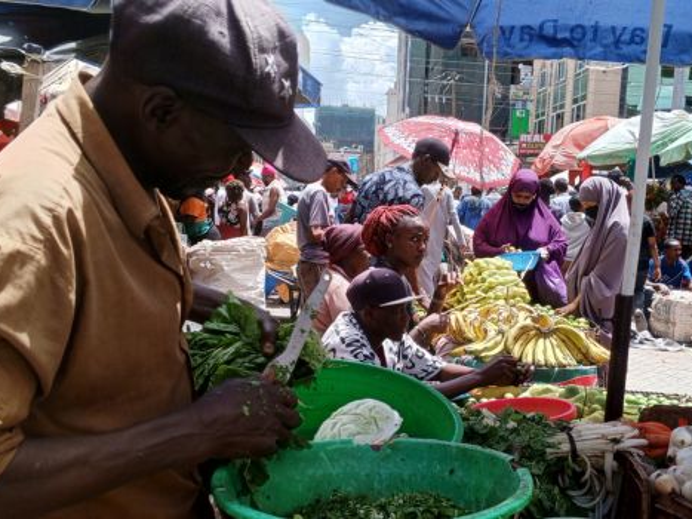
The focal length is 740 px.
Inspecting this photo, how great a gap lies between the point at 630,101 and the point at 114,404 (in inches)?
1679

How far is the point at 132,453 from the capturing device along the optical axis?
1.14 m

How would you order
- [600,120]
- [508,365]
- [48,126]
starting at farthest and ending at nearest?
[600,120] → [508,365] → [48,126]

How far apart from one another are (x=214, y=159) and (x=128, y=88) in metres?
0.17

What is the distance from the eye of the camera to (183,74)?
1.12m

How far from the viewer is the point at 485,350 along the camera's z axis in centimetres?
468

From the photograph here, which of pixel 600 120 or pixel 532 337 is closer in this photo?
pixel 532 337

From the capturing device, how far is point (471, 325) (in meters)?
5.07

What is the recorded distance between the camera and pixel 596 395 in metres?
3.73

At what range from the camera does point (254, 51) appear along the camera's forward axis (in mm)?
1147

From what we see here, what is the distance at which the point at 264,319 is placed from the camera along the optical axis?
178 centimetres

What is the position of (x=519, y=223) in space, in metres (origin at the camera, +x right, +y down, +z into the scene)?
(1.68, -0.35, 7.09)

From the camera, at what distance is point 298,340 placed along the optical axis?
154 centimetres

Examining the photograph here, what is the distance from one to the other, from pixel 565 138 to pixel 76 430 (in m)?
20.2

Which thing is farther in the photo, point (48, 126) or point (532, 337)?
point (532, 337)

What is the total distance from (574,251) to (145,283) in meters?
8.12

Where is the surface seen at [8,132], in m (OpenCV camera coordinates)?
(-5.14, -1.93, 11.40)

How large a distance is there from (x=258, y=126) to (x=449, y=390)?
2380mm

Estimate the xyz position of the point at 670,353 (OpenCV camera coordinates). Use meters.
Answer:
(4.27, 1.24, 9.61)

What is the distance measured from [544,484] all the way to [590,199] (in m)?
4.72

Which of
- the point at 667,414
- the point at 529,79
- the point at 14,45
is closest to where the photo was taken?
the point at 667,414

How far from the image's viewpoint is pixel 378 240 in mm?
4734

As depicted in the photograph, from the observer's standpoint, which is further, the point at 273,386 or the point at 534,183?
the point at 534,183
